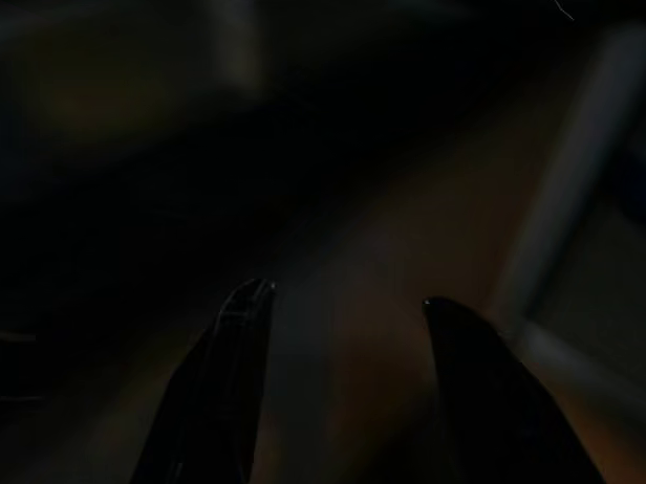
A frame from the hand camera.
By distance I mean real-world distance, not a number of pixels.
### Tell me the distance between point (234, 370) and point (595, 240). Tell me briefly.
Roughly 37.2 in in a straight line.

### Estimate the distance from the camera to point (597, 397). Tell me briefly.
33.4 in.

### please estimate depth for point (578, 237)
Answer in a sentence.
I'd estimate 32.3 in.

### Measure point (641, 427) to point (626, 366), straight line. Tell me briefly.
Just about 5.2 in.

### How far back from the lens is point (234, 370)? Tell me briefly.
Around 3.0 in.

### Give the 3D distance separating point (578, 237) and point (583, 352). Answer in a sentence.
I'd say 11.4 in.

